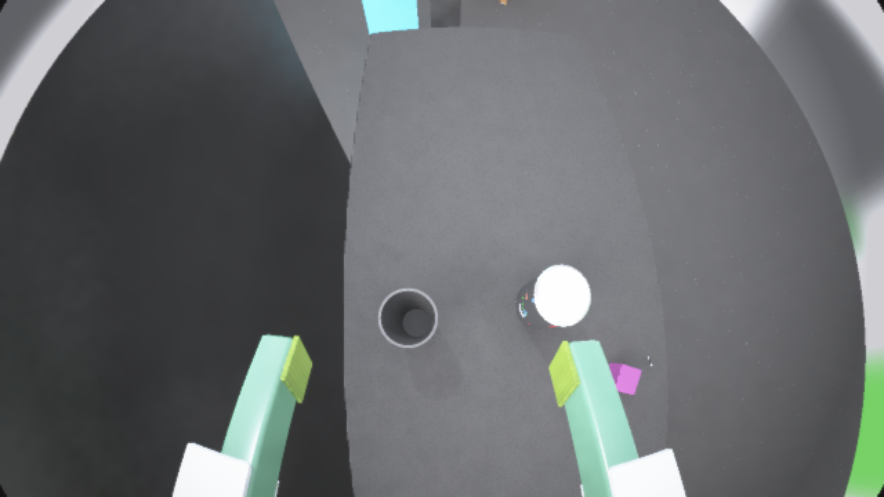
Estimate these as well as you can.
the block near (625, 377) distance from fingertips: 0.41 meters
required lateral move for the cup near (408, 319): left
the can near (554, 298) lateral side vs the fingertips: right
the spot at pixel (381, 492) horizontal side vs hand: left
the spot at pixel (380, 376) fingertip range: 0.36 meters
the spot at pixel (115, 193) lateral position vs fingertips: left: 0.37 meters
